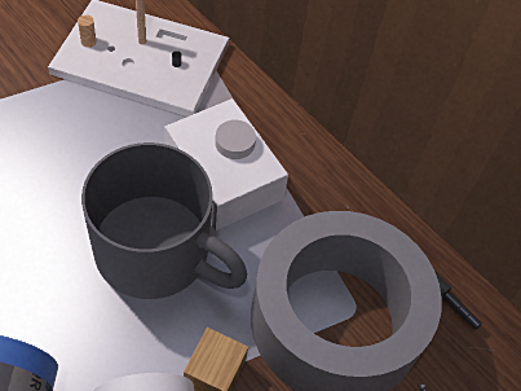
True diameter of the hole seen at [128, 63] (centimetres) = 1
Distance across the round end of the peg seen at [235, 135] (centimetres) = 3
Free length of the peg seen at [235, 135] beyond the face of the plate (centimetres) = 1
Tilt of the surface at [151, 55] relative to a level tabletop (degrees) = 0
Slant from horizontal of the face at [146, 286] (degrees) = 89
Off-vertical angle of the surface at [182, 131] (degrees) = 90
